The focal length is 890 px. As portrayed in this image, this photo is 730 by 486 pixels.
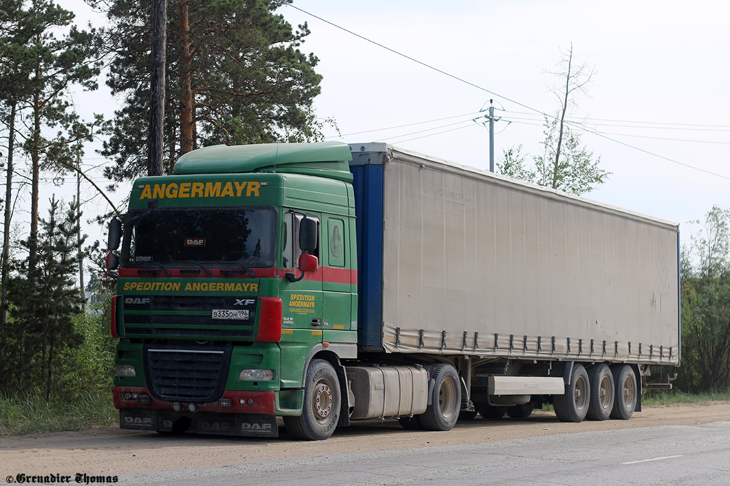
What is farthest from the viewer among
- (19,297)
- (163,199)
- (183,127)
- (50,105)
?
(50,105)

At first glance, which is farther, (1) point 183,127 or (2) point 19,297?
(1) point 183,127

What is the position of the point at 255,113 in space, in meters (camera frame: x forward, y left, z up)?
(24.81, 3.06, 3.64)

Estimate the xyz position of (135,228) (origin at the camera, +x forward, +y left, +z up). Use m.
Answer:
(12.12, 3.14, 0.20)

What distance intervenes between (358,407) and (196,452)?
117 inches

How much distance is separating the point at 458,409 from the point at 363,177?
4.40 meters

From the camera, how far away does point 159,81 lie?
15633 mm

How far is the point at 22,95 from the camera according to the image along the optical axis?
2636 centimetres

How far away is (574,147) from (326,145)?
2656 cm

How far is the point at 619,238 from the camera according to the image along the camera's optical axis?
64.7 feet

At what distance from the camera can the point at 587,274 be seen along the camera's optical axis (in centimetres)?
1844

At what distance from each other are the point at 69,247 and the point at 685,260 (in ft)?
90.3

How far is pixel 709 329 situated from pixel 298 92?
785 inches

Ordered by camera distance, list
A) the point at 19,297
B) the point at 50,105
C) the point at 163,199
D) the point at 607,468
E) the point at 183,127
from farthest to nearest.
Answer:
1. the point at 50,105
2. the point at 183,127
3. the point at 19,297
4. the point at 163,199
5. the point at 607,468

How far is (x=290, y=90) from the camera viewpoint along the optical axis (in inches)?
977

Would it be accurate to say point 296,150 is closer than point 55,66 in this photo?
Yes

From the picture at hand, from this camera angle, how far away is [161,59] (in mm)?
15742

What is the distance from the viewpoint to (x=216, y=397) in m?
11.3

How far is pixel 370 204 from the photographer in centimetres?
1316

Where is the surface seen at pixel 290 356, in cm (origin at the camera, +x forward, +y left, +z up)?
(1147, 96, -148)

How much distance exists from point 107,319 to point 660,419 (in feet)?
44.4

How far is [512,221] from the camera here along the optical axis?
16.3 meters

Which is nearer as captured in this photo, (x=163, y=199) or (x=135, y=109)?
(x=163, y=199)
